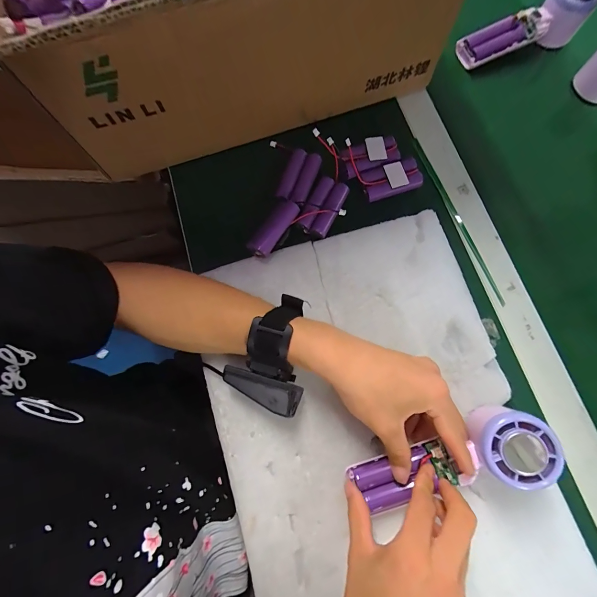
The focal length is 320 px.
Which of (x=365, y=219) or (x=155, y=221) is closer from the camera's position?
(x=365, y=219)

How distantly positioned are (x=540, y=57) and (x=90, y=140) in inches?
22.24

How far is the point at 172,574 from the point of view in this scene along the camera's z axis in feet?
0.728

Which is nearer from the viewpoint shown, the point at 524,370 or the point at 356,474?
the point at 356,474

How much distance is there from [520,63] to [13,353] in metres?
0.635

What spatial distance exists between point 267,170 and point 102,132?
0.170 meters

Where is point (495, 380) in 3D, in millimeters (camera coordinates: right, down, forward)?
(192, 80, 313)

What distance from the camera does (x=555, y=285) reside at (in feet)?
1.645

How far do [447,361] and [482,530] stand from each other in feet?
0.482

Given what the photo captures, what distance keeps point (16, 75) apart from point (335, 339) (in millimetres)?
328

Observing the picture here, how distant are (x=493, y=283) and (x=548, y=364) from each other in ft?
0.318

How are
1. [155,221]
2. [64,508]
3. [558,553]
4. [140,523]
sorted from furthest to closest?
[155,221] > [558,553] > [140,523] > [64,508]

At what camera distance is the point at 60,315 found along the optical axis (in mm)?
233

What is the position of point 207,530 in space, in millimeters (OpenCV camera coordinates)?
(-82, 209, 290)

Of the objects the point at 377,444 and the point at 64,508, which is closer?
the point at 64,508

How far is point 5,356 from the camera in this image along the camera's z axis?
20.3 centimetres

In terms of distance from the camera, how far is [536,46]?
0.424 meters

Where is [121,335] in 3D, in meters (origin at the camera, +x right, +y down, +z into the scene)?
(-0.244, 0.051, 0.445)

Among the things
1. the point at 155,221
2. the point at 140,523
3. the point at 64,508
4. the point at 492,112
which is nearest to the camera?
the point at 64,508

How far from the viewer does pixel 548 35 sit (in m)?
0.418

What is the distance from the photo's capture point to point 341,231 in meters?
0.351

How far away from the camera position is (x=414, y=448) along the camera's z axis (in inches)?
11.15

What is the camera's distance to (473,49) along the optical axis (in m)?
0.415
